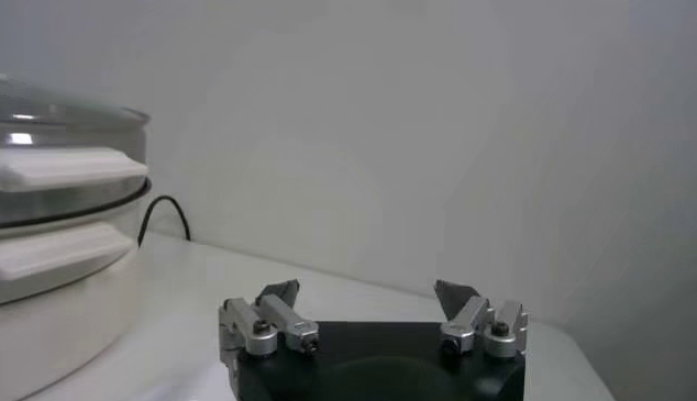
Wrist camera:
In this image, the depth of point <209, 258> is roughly 22.6 inches.
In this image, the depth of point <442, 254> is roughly 20.6 inches.
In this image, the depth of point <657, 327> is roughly 18.5 inches.
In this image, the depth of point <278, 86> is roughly 21.3 inches.
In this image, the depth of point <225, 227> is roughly 24.1 inches.
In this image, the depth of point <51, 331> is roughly 11.0 inches.
